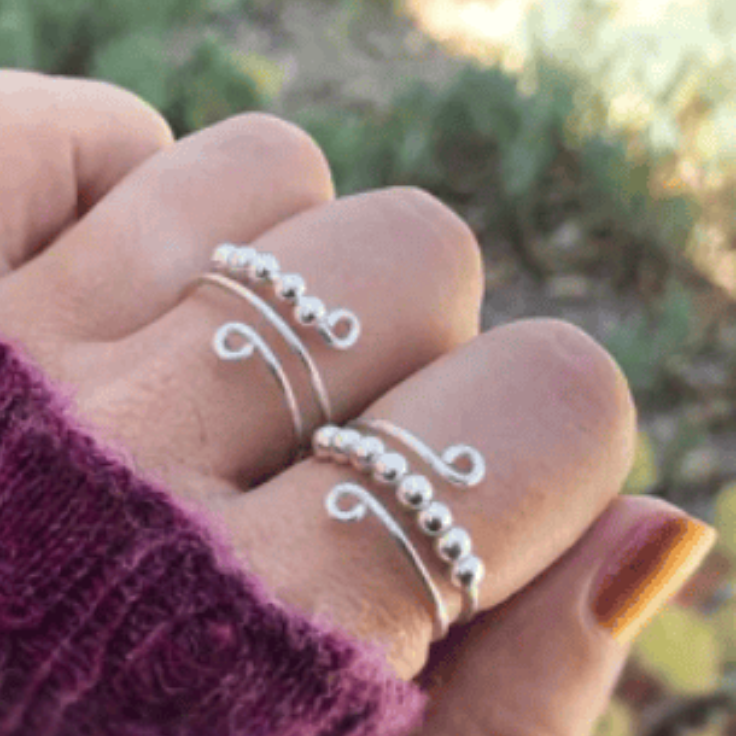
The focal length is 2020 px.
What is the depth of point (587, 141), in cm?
26.8
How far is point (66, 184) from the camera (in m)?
0.214
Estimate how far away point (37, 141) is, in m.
0.211
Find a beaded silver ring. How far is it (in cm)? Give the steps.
Location: (411, 500)
Edges: (351, 423), (476, 611)
Size in pixels = √((476 − 351)² + (611 − 423)²) = 226 px
True size ≈ 2.1 cm
Distance from the camera = focal length × true size ÷ size in pixels = 2020 × 2.1 ÷ 226 = 18.8 cm
